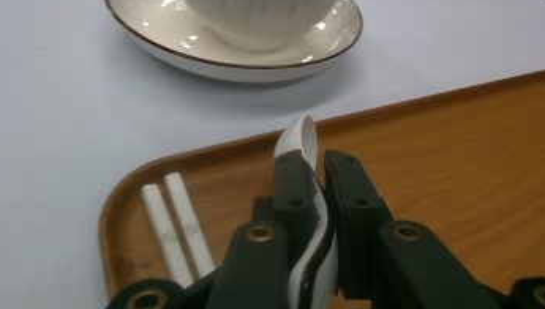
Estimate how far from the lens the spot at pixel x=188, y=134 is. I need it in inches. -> The camera is 7.6 in from the spot at pixel x=188, y=134.
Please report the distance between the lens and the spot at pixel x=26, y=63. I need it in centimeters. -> 21.0 cm or so.
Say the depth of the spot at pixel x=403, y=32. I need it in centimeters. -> Roughly 31.9 cm from the viewpoint.
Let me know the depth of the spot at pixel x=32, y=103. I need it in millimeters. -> It's about 189 mm away.
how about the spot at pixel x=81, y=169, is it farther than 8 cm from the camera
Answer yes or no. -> Yes.
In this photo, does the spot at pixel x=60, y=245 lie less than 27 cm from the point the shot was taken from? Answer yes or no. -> Yes.
